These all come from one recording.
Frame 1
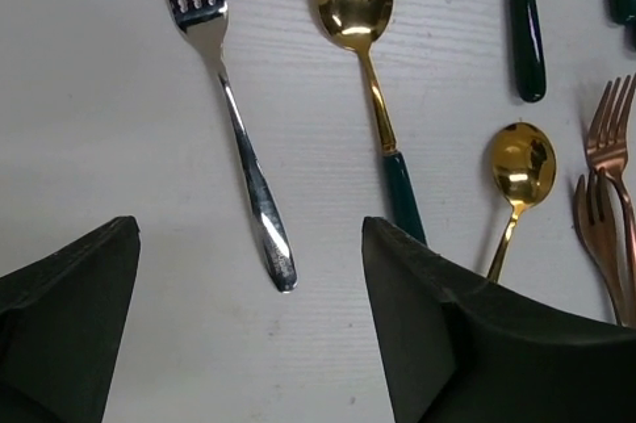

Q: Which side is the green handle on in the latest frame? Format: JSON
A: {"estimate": "right"}
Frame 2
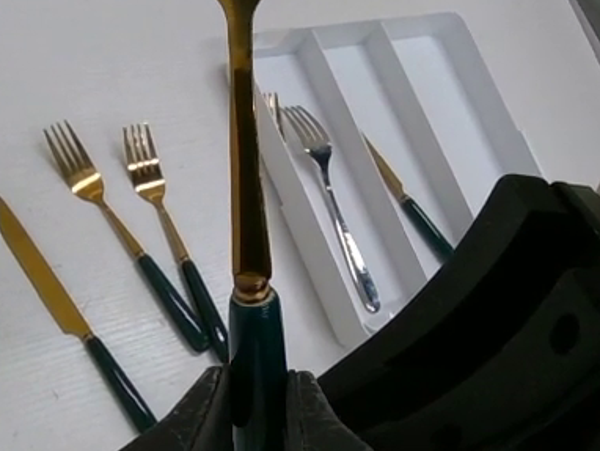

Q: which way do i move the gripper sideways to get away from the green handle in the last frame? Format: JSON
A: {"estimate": "right"}
